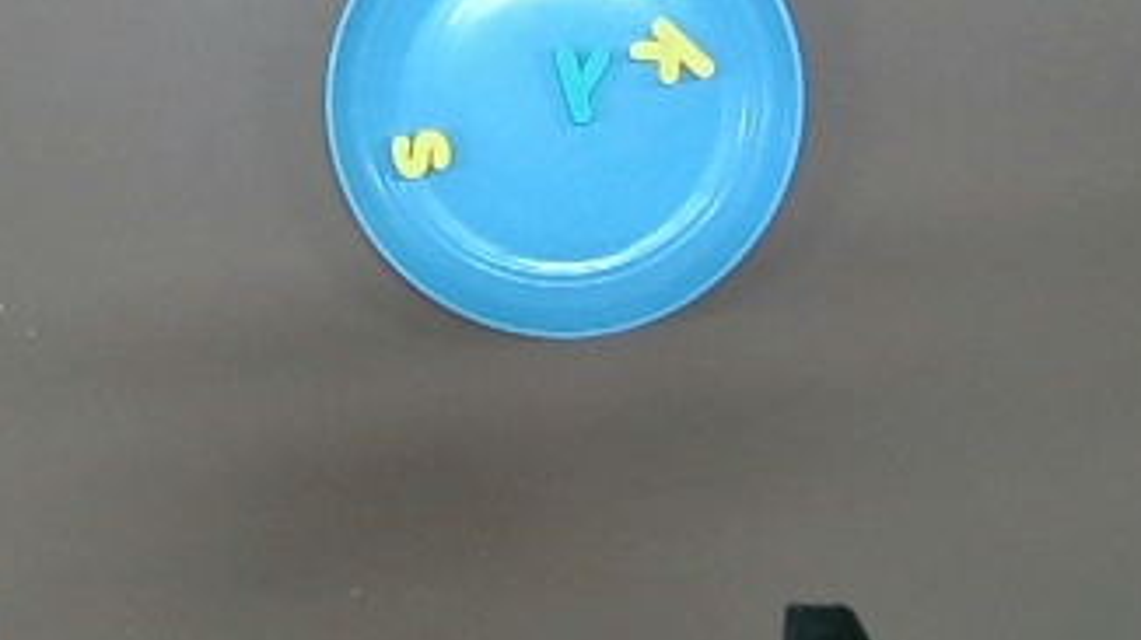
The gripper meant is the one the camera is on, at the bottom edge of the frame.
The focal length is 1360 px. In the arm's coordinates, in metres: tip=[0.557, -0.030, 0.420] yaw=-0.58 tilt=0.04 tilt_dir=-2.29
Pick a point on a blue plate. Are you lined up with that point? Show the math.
Blue plate: pixel (568, 64)
Going straight down, the gripper lands at: (454, 149)
Error right in the picture ~ 0.049 m
Error up in the picture ~ 0.035 m
Picture right, in the arm's axes = (cos(yaw), sin(yaw)) = (cos(-0.58), sin(-0.58)) = (0.836, -0.548)
Picture up, in the arm's axes = (-sin(yaw), cos(yaw)) = (0.548, 0.836)
Move = error right * picture right + error up * picture up = 0.049 * (0.836, -0.548) + 0.035 * (0.548, 0.836) = (0.060, 0.002) m
Goal = tip + move = (0.557, -0.030) + (0.060, 0.002) = (0.617, -0.028) m
Length of the move = sqrt(0.060**2 + 0.002**2) = 0.060 m
Lined up (within 0.02 m)? 0.060 >= 0.02, so no
